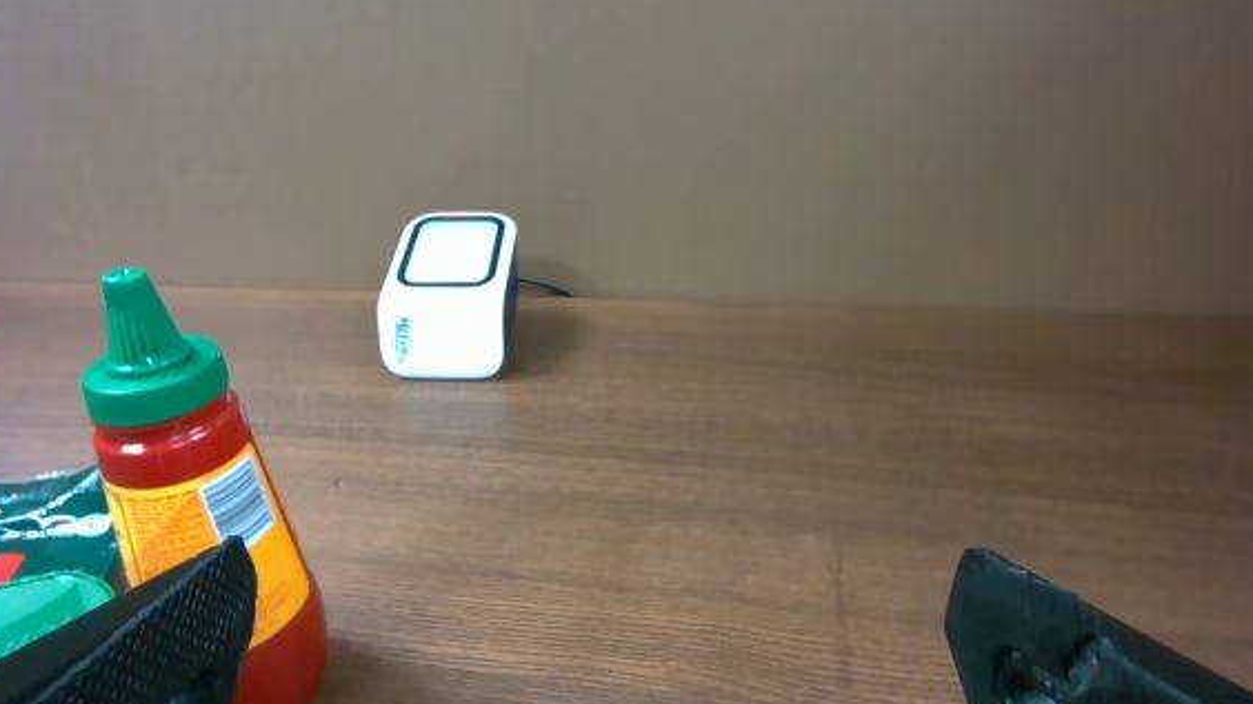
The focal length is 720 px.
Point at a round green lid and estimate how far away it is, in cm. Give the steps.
Location: (156, 376)
Edges: (155, 292), (155, 423)
Size in pixels = 423 - 292 = 131 px
True size: about 4.1 cm
Depth = focal length * true size / size in pixels = 720 * 4.1 / 131 = 22.5 cm
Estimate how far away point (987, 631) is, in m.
0.085
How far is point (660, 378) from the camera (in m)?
0.515
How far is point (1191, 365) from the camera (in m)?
0.518
